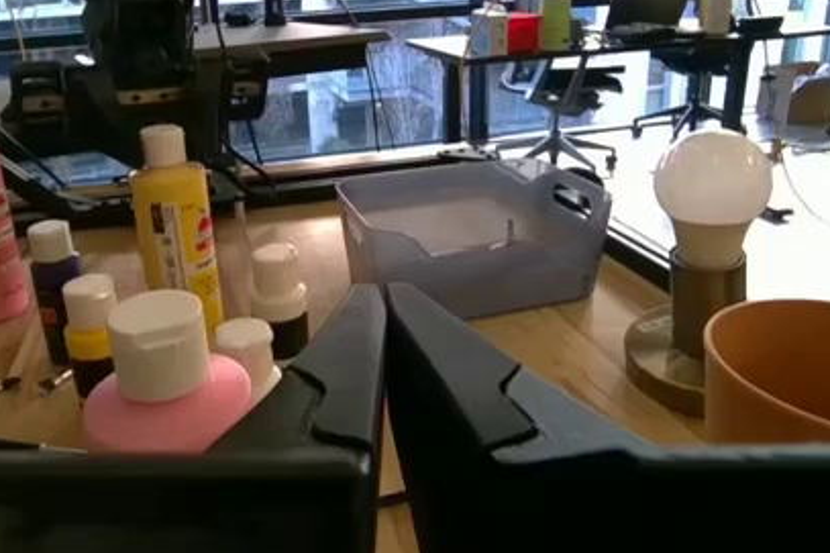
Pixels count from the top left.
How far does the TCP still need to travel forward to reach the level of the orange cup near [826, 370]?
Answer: about 4.6 inches
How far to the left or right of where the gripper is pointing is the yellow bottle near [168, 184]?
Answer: left 4.3 inches
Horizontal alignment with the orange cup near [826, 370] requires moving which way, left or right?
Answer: right
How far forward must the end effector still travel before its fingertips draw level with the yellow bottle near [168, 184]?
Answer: about 10.8 inches
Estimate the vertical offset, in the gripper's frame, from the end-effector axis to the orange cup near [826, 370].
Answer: down 3.7 inches
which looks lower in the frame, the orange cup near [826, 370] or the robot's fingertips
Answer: the orange cup near [826, 370]
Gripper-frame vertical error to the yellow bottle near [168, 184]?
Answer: down 3.0 inches
